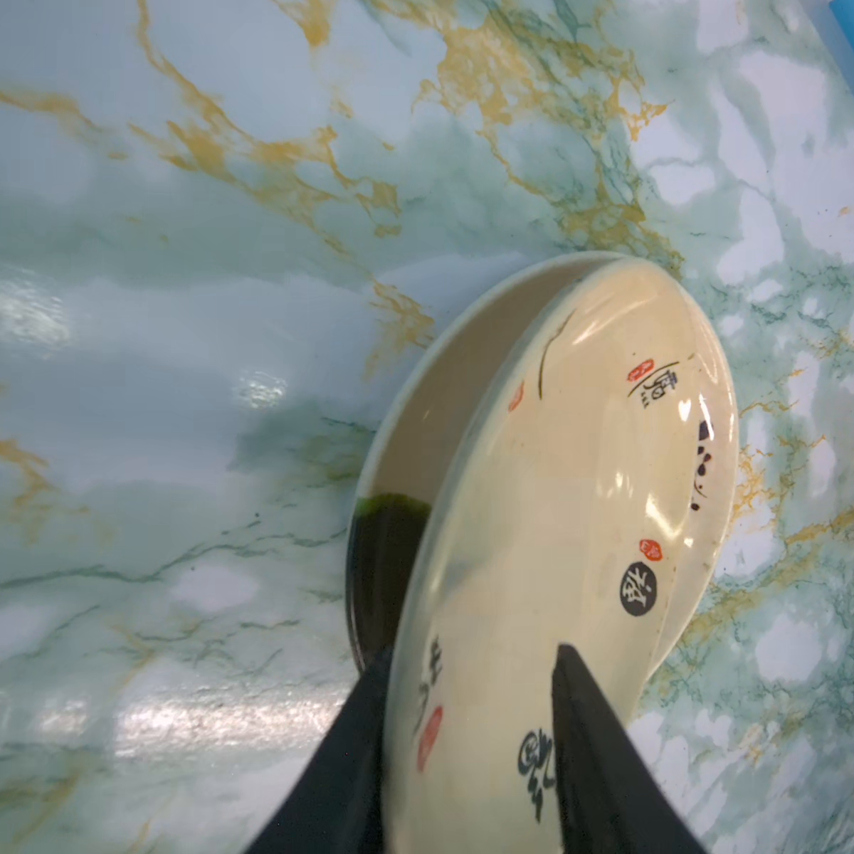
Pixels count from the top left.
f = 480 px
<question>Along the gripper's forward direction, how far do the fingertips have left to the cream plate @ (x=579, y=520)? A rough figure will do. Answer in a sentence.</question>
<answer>The along-axis distance from the fingertips to the cream plate @ (x=579, y=520) works out to 2 inches.</answer>
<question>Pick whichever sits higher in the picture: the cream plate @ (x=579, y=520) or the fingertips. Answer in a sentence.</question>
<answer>In the picture, the cream plate @ (x=579, y=520) appears higher than the fingertips.</answer>
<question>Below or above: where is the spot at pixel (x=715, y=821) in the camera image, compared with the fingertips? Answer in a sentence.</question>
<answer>In the camera image, the spot at pixel (x=715, y=821) is below the fingertips.</answer>
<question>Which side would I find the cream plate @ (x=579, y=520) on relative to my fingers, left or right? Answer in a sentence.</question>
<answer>To bring the tool in line with the cream plate @ (x=579, y=520), nudge it right.</answer>
